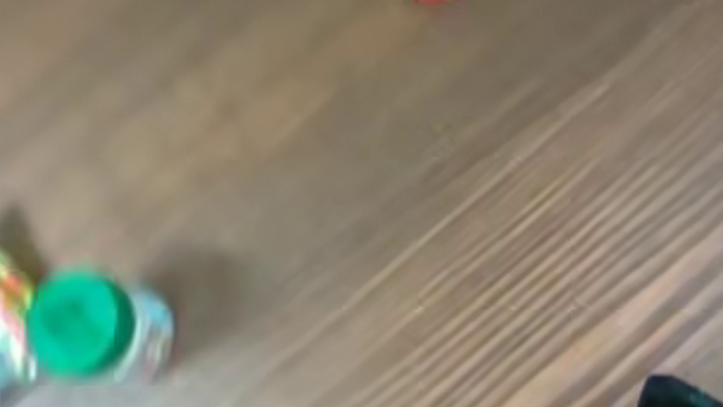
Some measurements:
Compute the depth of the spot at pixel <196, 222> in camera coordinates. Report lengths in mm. Roughly 557 mm from the viewpoint.
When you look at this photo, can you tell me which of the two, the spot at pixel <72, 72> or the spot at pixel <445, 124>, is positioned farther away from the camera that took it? It would be the spot at pixel <72, 72>.
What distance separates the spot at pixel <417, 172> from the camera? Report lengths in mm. The spot at pixel <417, 172> sits about 532 mm away.
